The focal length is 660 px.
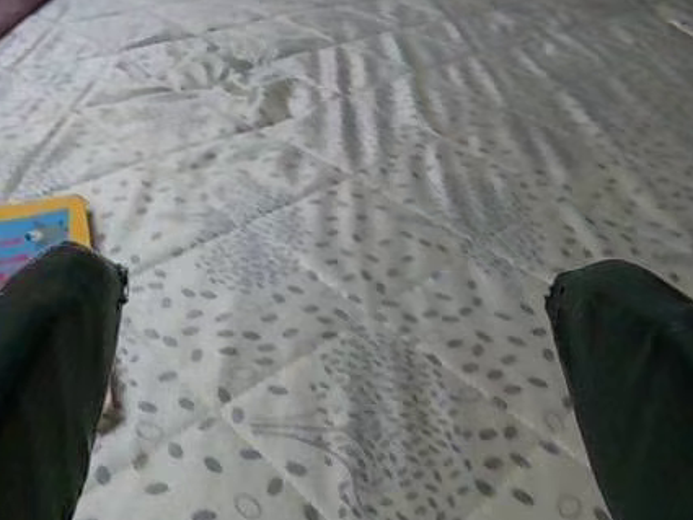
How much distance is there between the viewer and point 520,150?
20.61 inches

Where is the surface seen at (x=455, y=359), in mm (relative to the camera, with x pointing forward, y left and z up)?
(328, -53, -48)

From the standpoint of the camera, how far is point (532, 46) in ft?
2.416

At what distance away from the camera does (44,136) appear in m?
0.457

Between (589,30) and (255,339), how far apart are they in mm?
673

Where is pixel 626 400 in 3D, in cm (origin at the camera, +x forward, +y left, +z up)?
(8.5, -3.5, -1.7)

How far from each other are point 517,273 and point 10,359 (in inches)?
14.00

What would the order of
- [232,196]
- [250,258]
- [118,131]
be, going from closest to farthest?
1. [250,258]
2. [232,196]
3. [118,131]

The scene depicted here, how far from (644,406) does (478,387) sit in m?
0.241

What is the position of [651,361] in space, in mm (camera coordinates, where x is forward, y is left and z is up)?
(80, -35, -12)

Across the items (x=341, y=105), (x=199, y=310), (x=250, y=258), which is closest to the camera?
(x=199, y=310)

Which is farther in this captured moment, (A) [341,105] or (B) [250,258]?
(A) [341,105]

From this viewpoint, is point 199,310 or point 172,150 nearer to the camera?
point 199,310

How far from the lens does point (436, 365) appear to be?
32.4 centimetres

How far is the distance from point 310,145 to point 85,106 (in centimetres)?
18.2

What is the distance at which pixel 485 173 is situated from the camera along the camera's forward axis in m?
0.487

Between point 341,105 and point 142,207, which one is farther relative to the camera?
point 341,105

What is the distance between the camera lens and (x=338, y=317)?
342 millimetres

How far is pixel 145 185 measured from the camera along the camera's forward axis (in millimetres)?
422

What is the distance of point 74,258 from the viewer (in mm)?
86

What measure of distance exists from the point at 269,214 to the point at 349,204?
0.054m

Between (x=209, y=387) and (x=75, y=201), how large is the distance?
0.166 m

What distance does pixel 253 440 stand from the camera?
0.275m
